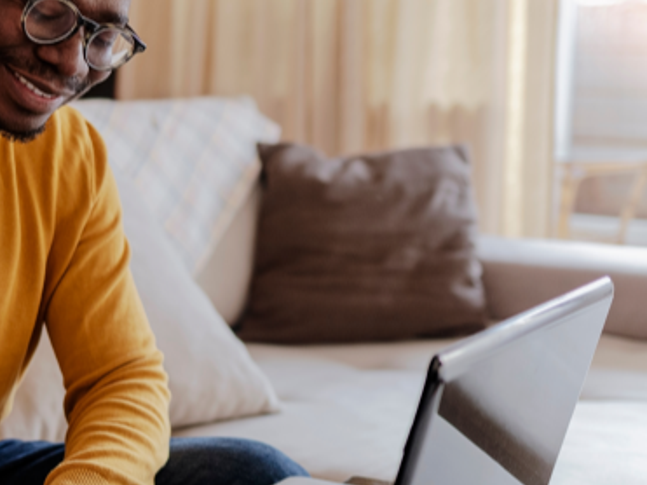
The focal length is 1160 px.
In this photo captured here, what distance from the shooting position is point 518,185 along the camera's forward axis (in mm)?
3040

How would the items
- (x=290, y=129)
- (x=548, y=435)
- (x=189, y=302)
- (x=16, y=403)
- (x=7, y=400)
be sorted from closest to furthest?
(x=548, y=435) < (x=7, y=400) < (x=16, y=403) < (x=189, y=302) < (x=290, y=129)

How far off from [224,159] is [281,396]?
2.08 ft

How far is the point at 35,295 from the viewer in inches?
48.5

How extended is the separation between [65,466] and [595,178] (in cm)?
256

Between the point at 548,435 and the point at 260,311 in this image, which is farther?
the point at 260,311

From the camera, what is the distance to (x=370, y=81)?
3.15 m

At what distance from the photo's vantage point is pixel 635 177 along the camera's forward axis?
10.8ft

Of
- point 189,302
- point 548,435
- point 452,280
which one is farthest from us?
point 452,280

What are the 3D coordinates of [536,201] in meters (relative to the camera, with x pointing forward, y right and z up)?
(3.01, 0.53, 0.10)

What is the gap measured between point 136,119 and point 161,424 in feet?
3.95

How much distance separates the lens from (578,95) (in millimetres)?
3344

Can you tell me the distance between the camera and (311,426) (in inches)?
68.3

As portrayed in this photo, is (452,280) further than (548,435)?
Yes

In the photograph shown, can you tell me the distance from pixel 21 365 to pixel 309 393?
29.4 inches

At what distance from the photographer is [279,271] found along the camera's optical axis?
7.49 ft

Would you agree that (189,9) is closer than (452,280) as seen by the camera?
No

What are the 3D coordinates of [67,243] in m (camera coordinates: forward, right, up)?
(1.26, -0.28, 0.00)

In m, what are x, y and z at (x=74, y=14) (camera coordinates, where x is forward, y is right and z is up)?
(1.07, -0.23, 0.21)

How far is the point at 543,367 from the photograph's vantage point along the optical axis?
32.3 inches

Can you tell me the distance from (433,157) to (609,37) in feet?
3.61

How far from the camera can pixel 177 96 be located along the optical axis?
322 centimetres

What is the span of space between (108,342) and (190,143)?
1.13 metres
